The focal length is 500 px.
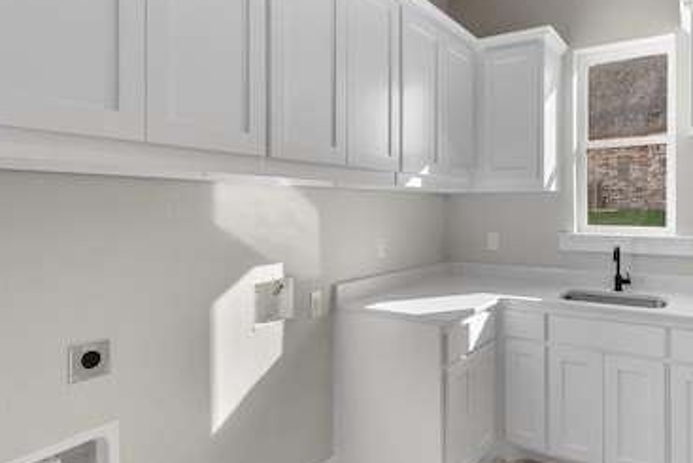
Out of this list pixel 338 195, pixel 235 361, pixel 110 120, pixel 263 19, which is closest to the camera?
pixel 110 120

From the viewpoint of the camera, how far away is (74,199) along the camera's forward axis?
156 cm

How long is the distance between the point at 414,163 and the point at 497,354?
3.61 feet

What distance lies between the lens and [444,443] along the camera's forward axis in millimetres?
2134

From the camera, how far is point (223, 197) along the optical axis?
1.98 metres

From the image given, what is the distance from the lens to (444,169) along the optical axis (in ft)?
8.57

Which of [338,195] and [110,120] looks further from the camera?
[338,195]

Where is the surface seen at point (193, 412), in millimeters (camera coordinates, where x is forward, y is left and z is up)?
(1901, 526, -640)

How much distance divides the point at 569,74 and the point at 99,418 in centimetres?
288

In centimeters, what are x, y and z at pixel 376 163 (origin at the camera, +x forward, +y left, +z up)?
(209, -14, 29)

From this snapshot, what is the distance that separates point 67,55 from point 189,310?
0.98m

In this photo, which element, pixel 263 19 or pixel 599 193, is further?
pixel 599 193

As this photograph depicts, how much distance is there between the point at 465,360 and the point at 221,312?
3.59 ft

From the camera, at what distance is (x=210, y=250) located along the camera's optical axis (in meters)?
1.94

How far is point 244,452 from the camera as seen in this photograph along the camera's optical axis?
6.90ft

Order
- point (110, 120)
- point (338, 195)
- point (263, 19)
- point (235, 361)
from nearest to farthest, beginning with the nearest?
point (110, 120), point (263, 19), point (235, 361), point (338, 195)

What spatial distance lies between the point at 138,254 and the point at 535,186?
6.60 feet

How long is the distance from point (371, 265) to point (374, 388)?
0.67 m

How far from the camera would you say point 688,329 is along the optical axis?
2.04 meters

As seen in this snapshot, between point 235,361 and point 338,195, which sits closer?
point 235,361

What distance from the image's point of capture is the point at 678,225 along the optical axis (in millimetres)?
2586

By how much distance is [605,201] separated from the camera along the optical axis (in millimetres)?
2888

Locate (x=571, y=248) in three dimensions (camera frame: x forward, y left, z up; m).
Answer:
(2.90, -1.36, -0.10)
